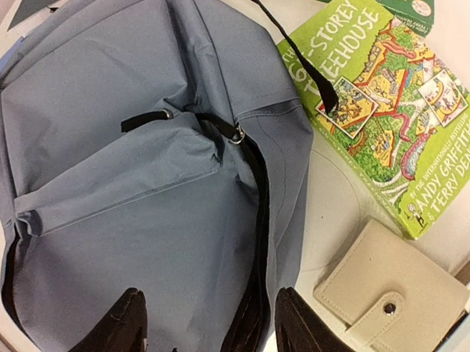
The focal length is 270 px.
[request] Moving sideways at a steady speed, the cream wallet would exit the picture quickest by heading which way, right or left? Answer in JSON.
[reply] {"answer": "right"}
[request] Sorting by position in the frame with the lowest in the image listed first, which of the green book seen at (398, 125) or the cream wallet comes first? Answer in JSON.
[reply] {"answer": "the cream wallet"}
